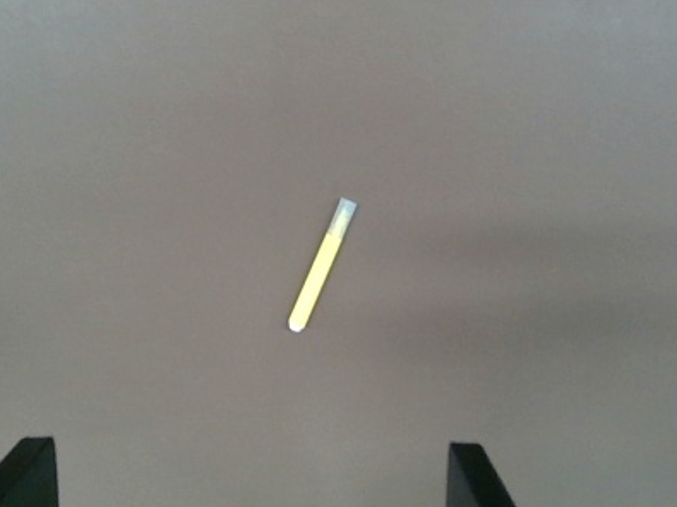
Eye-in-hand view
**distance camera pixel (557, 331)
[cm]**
66.0 centimeters.

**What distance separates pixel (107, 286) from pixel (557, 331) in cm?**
43.1 centimeters.

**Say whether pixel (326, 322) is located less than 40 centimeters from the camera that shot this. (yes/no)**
No.

